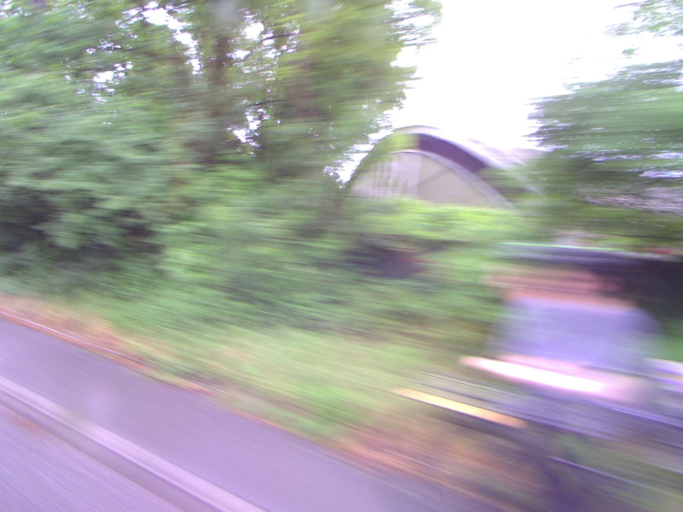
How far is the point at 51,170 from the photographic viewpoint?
6046 mm

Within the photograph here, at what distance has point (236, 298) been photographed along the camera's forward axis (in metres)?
5.59

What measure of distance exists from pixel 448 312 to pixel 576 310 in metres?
3.87

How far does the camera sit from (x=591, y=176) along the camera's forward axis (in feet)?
12.9

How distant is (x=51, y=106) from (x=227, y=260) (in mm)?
3831

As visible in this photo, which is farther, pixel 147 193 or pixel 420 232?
pixel 420 232

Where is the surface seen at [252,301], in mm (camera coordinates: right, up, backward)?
(-1151, -574, -5448)

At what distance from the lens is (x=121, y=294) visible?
627cm

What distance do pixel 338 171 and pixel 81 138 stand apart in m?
4.02

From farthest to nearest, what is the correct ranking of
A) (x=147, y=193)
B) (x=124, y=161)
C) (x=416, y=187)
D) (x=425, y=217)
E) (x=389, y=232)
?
(x=416, y=187)
(x=425, y=217)
(x=389, y=232)
(x=124, y=161)
(x=147, y=193)

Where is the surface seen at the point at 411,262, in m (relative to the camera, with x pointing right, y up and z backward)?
(1.13, -0.10, -6.84)

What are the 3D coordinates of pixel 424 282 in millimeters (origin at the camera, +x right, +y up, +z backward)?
(1323, -404, -6667)

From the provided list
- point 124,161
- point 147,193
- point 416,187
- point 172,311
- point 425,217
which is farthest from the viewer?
point 416,187

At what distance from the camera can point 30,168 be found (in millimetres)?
5668

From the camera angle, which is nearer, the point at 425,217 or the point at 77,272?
the point at 77,272

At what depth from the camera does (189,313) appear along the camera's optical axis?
5.13 meters

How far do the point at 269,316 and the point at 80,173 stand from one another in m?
3.39

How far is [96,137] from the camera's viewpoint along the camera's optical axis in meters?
6.53

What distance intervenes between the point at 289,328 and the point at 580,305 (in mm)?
4109

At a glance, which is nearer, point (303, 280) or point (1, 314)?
point (303, 280)

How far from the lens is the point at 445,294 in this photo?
229 inches

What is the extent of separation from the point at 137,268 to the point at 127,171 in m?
1.65

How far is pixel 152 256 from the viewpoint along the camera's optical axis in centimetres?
769
